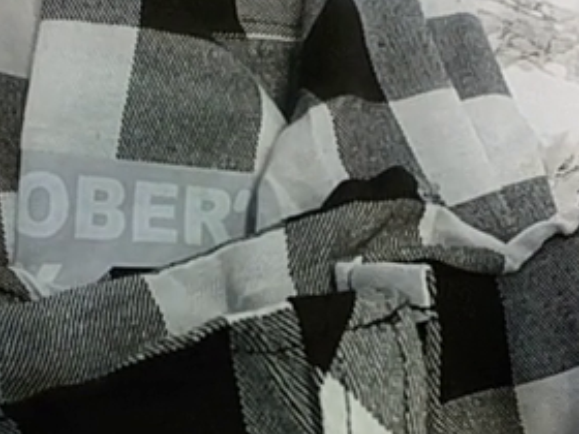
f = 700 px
**Question:** Is the camera more than 30 centimeters away from point [102, 360]?
**Answer:** No

**Question:** How far is point [32, 89] from where the picture was taken?
**Answer:** 16.2 centimeters

**Question:** what depth is point [135, 315] at
**Answer:** 14.8 centimeters

**Question:** What's the distance between point [118, 89] and point [342, 83]?
**Answer:** 6.4 centimeters

**Question:** Please tell me the depth of point [118, 89] as seen from the camera.
**Answer:** 16.9 centimeters

**Question:** What distance separates point [342, 83] from the camera?
**Answer:** 19.8 centimeters

**Question:** For this image, determine the depth of point [273, 201].
**Answer:** 17.9 centimeters

**Question:** Find the distance between point [528, 397] and the camera.
**Answer:** 17.2 centimeters

